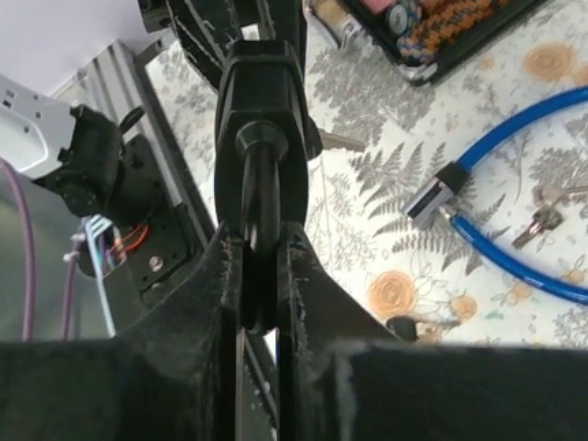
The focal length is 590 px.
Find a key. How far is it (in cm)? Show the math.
Location: (546, 219)
Edge pixels: (518, 248), (556, 210)
Apparent size = sqrt((556 - 518)^2 + (248 - 210)^2) = 54 px
Actual size: about 4.0 cm
Distance from the camera = focal length * actual size / apparent size = 590 * 4.0 / 54 = 43.7 cm
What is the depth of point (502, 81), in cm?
51.2
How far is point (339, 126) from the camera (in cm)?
58.1
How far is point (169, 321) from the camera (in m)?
0.082
